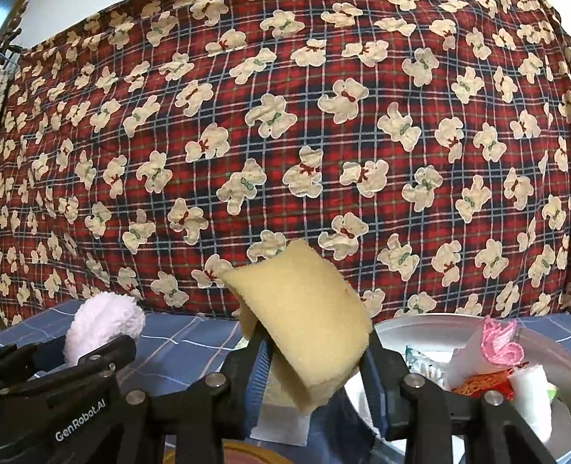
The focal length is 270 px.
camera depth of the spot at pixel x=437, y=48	33.7 cm
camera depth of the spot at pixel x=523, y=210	35.7 cm
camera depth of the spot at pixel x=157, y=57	42.0 cm
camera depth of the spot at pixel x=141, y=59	42.3 cm
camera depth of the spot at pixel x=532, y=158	34.1 cm
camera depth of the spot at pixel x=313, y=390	8.9 cm
